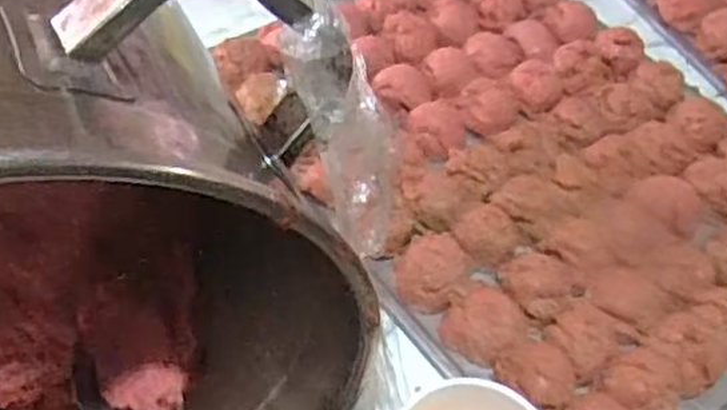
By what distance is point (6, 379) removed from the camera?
0.402 metres

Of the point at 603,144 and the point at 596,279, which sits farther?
the point at 603,144

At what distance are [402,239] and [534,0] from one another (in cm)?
28.0

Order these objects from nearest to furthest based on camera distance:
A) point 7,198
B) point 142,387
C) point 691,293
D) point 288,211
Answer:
point 288,211
point 142,387
point 7,198
point 691,293

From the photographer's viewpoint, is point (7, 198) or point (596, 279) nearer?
point (7, 198)

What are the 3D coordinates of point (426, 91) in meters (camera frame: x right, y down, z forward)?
(0.047, -0.085, 0.630)

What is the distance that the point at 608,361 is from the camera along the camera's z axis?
48.3 cm

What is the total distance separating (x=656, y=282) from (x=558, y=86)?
6.57 inches

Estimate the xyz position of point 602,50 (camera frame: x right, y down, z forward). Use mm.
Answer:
(188, -122, 664)

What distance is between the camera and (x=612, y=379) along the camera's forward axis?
47.3 cm

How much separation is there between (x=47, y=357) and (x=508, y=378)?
0.253 meters

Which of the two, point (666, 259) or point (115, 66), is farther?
point (666, 259)

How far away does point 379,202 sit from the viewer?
547mm

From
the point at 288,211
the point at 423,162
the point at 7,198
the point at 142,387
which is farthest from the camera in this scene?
the point at 423,162

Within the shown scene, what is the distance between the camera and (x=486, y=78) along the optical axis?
2.087 feet

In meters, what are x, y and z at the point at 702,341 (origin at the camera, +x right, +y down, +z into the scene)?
(0.202, 0.081, 0.499)

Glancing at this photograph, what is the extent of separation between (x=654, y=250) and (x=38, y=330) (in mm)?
383

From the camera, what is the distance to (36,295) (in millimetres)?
405

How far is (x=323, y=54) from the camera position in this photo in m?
0.289

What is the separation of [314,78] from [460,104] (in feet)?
1.124

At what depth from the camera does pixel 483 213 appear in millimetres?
547

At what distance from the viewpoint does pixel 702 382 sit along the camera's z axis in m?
0.499

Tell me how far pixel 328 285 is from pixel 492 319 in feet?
0.351
